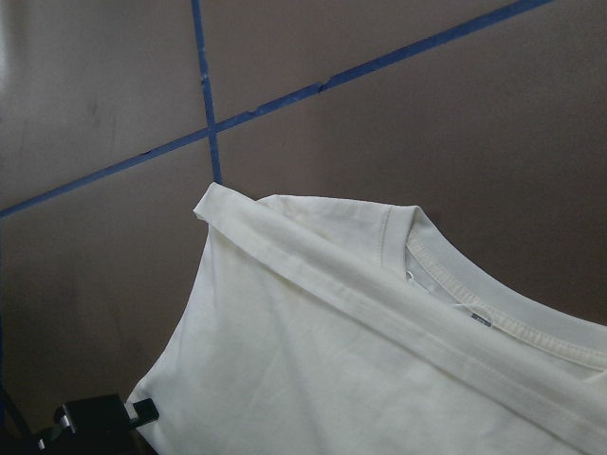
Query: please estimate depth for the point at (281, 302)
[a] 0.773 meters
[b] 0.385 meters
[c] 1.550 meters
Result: [b] 0.385 meters
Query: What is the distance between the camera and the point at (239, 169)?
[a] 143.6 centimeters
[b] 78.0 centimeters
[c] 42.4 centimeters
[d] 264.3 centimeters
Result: [c] 42.4 centimeters
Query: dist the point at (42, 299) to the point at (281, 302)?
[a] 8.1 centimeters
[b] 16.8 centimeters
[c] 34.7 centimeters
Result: [c] 34.7 centimeters
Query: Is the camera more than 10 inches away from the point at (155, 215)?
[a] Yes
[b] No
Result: [a] Yes
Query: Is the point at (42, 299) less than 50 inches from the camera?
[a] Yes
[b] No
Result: [a] Yes
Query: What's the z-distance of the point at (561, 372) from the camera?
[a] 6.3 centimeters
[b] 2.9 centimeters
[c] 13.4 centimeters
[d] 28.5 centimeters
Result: [d] 28.5 centimeters
